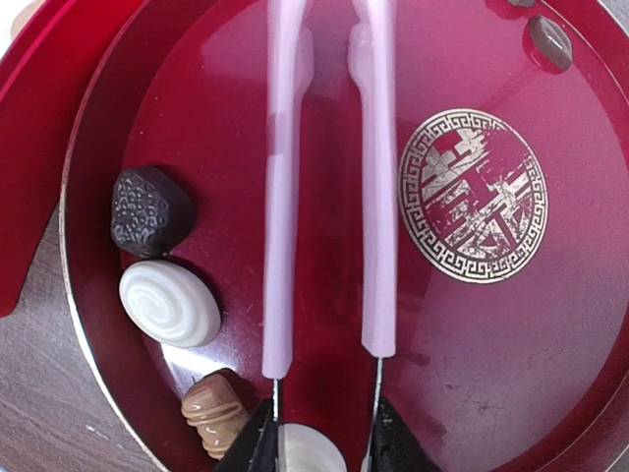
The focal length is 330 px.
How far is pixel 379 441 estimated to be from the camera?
7.2cm

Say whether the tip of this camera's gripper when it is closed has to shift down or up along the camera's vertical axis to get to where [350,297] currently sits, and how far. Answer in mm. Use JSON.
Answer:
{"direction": "up", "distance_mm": 33}

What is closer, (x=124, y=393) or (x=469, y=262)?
(x=124, y=393)

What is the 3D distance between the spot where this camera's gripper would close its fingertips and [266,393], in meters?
0.027

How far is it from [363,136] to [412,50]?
48mm

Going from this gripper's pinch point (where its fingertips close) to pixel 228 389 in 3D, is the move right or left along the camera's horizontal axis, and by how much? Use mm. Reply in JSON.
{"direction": "left", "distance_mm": 33}

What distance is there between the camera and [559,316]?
117 millimetres

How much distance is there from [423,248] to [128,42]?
135 millimetres

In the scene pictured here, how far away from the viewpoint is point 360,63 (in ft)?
0.373

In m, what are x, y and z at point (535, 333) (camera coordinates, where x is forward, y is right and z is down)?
(0.115, 0.090, 0.042)

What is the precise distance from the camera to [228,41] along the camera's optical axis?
0.391 feet

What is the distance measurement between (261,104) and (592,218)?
156 millimetres

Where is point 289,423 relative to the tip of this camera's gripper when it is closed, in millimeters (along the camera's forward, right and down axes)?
(16, -13, 15)

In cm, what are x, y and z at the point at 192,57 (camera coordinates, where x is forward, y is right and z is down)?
(11.8, -5.2, -7.3)

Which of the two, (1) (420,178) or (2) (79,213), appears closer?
(2) (79,213)

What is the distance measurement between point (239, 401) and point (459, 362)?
8.2cm

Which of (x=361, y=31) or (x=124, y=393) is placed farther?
(x=361, y=31)

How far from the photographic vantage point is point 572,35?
132 mm

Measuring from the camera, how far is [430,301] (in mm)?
114

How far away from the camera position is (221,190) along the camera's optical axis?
114 mm

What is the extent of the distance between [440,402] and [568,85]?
165 millimetres

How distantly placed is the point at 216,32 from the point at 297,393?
0.481ft

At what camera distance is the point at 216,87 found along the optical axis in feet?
0.384

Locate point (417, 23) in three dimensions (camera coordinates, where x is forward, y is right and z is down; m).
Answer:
(0.124, 0.044, -0.094)

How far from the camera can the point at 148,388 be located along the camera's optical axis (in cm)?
9.7
